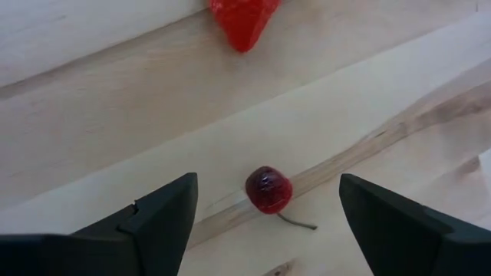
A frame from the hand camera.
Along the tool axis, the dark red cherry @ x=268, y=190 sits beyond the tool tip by 0.6cm.
